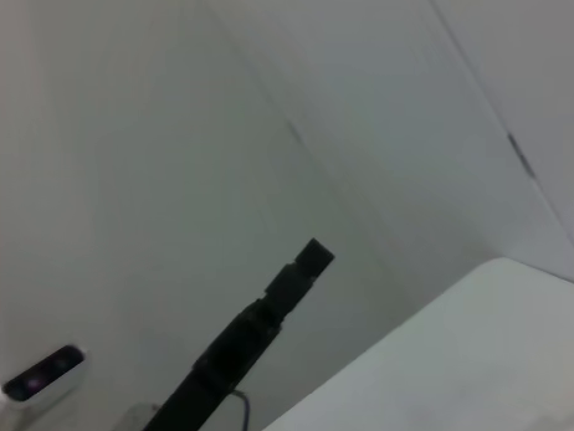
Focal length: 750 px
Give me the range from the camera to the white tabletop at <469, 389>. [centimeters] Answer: 67.3 cm
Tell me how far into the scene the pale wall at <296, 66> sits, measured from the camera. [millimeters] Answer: 942 mm
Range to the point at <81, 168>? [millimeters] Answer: 1046 mm
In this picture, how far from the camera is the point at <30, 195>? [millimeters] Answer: 1035 mm
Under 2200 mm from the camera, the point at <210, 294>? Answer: yep
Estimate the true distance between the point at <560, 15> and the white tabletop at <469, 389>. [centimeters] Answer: 35.0 cm
